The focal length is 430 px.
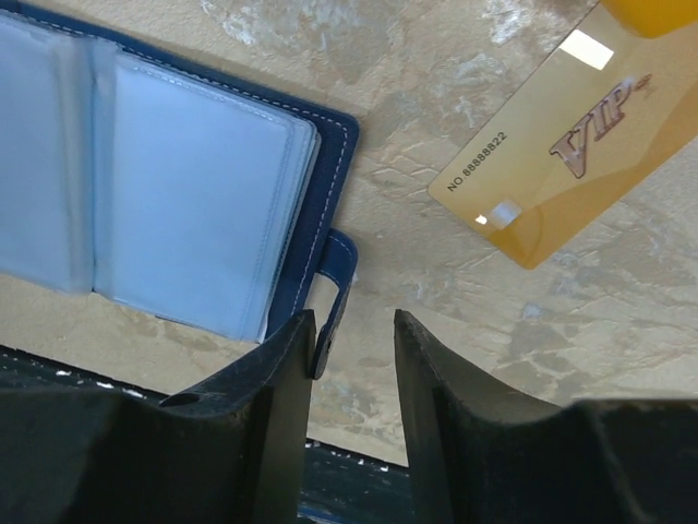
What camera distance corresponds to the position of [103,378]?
8.31 inches

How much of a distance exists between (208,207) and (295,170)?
33mm

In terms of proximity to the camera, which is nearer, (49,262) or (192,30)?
(192,30)

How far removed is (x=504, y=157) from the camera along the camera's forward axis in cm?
14.0

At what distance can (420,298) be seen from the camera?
0.174 metres

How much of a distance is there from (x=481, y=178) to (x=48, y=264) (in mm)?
162

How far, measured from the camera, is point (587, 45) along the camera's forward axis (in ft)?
0.397

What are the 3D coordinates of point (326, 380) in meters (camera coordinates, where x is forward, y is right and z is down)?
(0.204, -0.015, 0.053)

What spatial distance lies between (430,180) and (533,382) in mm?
113

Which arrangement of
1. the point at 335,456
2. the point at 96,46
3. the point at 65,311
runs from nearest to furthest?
the point at 96,46
the point at 65,311
the point at 335,456

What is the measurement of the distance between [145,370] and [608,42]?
226 mm

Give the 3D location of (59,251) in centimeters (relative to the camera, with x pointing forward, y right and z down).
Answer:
(15.7, -11.0, -0.6)

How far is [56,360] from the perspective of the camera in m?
0.208

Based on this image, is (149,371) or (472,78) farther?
(149,371)

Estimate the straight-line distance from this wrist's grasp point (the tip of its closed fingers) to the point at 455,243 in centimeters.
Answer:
4.7

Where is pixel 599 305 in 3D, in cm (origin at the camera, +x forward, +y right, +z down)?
(17.1, 9.7, 1.5)

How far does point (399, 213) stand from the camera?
0.503 feet

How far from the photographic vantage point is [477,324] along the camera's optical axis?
0.180 m

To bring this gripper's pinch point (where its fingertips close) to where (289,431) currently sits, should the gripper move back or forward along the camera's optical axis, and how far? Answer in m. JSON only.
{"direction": "back", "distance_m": 0.059}

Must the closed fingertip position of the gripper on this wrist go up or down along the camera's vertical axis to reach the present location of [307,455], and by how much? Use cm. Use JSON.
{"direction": "down", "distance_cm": 8.5}

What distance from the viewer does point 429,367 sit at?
0.303 feet

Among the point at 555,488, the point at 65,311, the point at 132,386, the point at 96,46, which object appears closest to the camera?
the point at 555,488

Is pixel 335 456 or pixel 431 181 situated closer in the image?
pixel 431 181

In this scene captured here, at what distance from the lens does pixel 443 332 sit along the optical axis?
183mm

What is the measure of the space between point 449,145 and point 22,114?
13.3 centimetres

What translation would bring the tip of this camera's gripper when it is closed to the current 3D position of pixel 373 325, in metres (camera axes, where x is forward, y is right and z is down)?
(0.034, 0.008, 0.006)

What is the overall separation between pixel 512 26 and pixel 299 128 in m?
0.066
